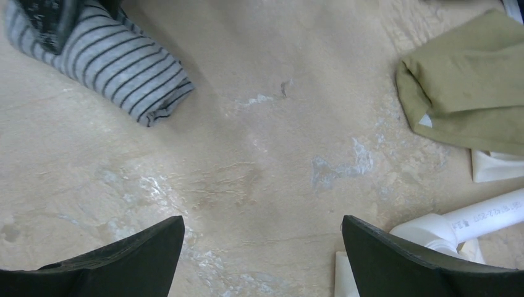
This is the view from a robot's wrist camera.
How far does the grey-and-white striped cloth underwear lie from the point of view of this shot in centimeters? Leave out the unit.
15
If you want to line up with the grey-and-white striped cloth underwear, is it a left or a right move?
left
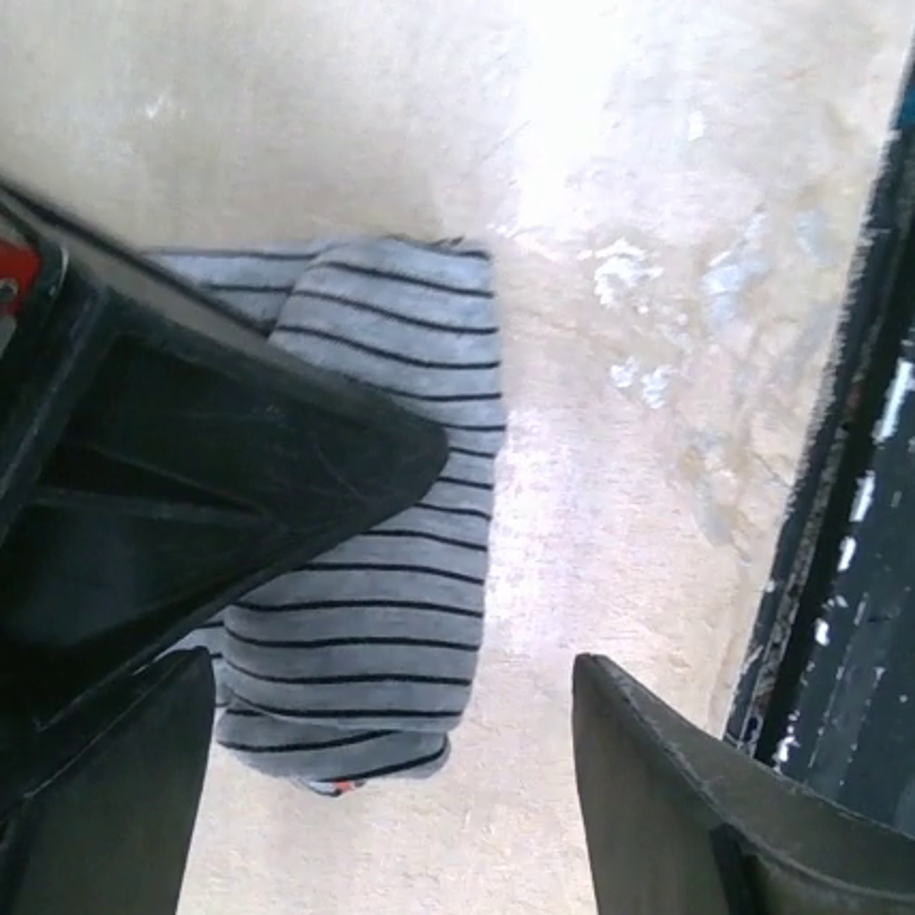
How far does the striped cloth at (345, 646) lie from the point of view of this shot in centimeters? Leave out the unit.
17
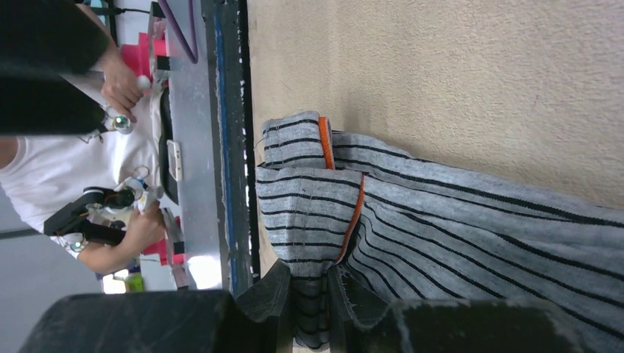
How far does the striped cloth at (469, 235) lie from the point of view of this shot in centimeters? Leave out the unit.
9
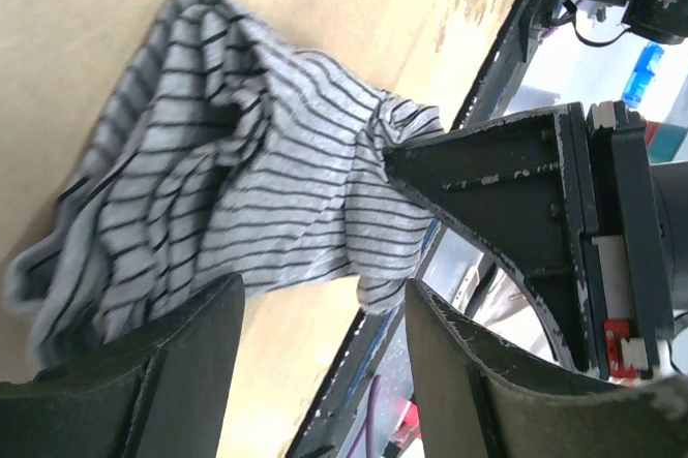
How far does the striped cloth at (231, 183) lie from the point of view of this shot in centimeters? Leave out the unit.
13
